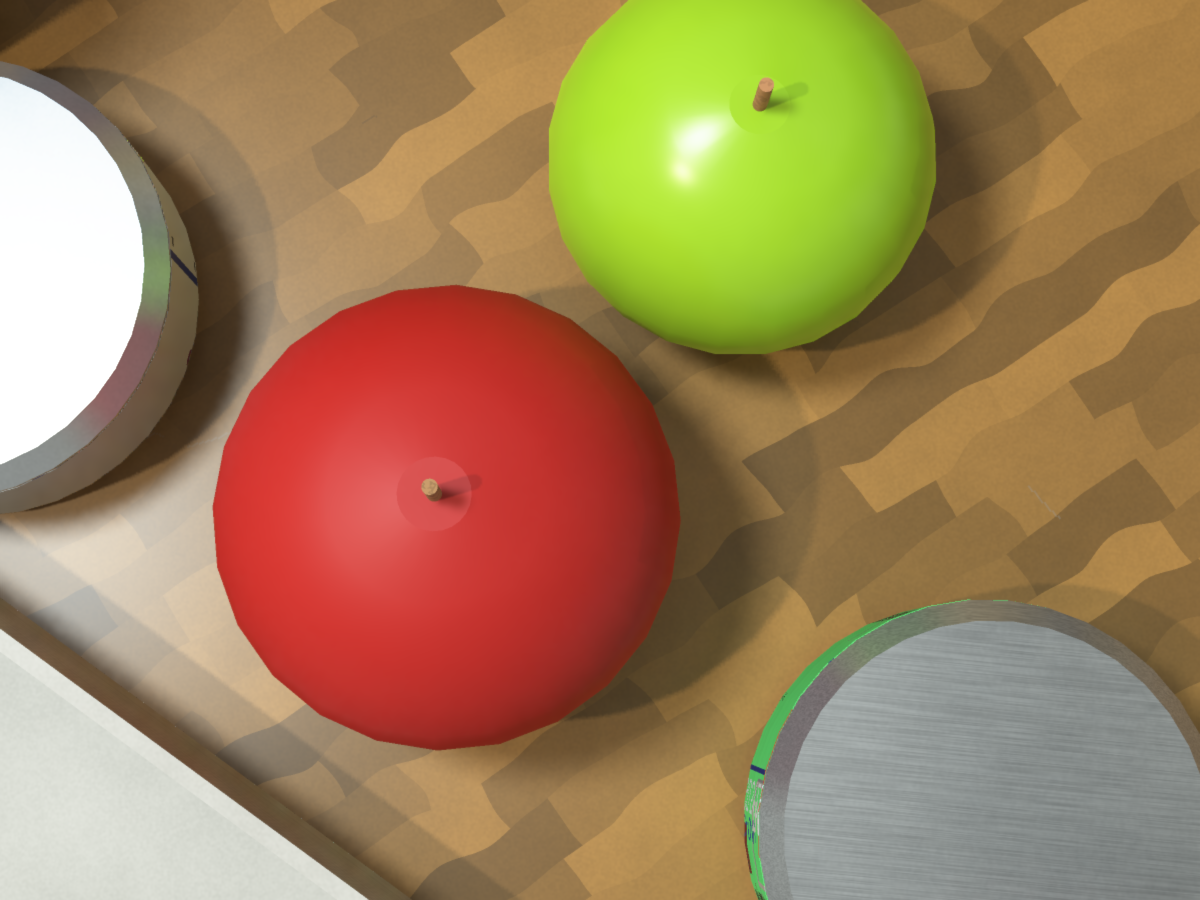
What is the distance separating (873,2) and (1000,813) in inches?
6.67

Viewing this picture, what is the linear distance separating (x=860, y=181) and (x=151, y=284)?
0.131 meters

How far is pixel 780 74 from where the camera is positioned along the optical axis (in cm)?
30.7

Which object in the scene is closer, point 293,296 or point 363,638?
point 363,638

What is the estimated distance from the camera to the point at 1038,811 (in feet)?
1.059

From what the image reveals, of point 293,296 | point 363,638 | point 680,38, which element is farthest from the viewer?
point 293,296

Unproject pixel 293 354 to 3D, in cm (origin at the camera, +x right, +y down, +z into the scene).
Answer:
(-5.2, -1.6, 30.8)

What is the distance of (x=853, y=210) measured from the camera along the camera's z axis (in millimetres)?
311

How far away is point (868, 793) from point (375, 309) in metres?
0.122

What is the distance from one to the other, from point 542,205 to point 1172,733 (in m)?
0.160

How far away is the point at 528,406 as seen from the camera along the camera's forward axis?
0.293m

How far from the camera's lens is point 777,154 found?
0.305 metres

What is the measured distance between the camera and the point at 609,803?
0.356m

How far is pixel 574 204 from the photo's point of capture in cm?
32.3

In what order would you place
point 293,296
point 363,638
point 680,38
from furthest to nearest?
point 293,296 > point 680,38 > point 363,638

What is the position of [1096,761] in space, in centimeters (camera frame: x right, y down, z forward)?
(8.9, 5.6, 32.4)

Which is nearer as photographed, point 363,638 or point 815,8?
point 363,638

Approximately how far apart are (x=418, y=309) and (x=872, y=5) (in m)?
0.135

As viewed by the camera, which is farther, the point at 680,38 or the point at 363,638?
the point at 680,38

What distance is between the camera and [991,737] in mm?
324

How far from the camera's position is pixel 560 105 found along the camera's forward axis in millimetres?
329

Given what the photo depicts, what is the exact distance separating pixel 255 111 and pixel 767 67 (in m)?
0.120

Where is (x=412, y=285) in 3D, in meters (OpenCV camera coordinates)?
(-0.038, -0.034, 0.369)
